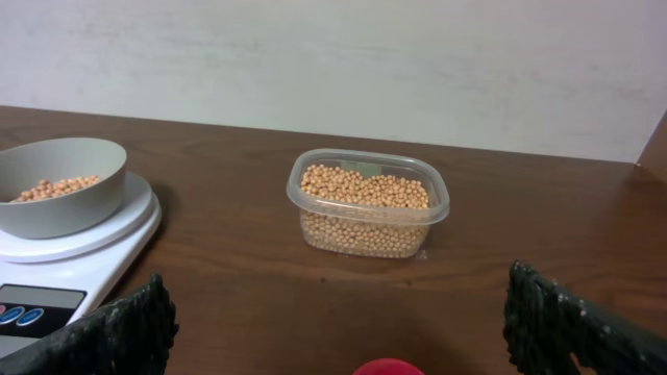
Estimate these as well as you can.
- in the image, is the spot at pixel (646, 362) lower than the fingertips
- Yes.
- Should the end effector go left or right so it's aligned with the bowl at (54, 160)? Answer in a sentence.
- The lateral correction needed for the bowl at (54, 160) is to the left.
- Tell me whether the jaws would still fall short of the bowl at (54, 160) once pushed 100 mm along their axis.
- yes
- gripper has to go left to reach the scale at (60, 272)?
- yes
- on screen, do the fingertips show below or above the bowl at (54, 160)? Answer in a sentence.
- The fingertips appear below the bowl at (54, 160) in the picture.
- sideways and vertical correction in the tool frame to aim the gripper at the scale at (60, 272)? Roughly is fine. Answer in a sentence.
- The gripper should go 221 mm to the left and 107 mm down.
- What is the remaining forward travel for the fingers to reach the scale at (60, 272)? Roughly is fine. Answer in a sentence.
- Measured along the approach axis, the fingertips are short of the scale at (60, 272) by 146 mm.
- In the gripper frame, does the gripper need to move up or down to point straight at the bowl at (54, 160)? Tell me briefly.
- Shift down.
